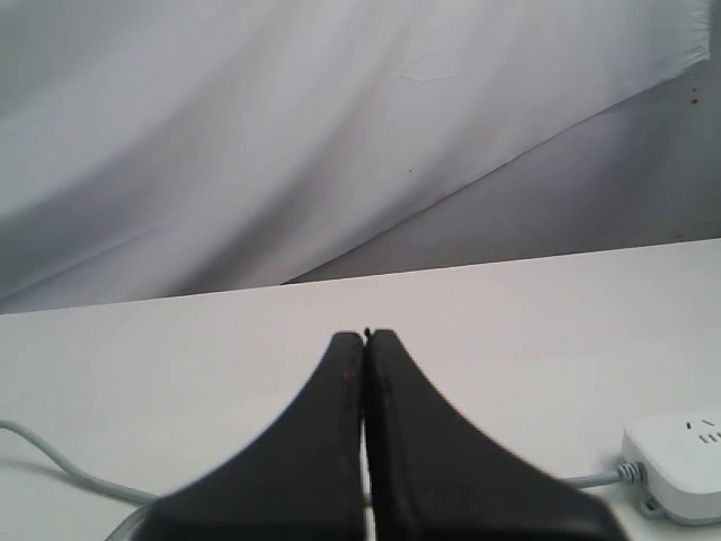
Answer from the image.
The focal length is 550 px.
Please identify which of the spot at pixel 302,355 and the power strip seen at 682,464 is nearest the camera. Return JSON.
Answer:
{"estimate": "power strip seen at 682,464"}
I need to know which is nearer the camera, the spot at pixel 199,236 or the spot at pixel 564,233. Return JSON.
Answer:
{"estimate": "spot at pixel 199,236"}
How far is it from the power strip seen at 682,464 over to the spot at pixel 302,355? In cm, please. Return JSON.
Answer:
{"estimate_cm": 32.6}
